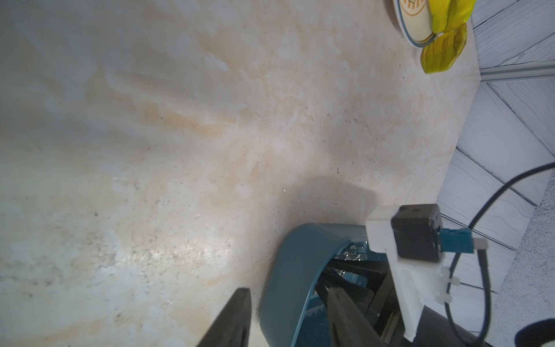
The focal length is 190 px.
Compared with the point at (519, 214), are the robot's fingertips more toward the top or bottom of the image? Bottom
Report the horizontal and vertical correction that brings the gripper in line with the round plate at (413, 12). Right: 171 mm, up: 157 mm
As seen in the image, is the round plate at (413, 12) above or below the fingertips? Above
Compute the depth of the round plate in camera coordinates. About 253 mm
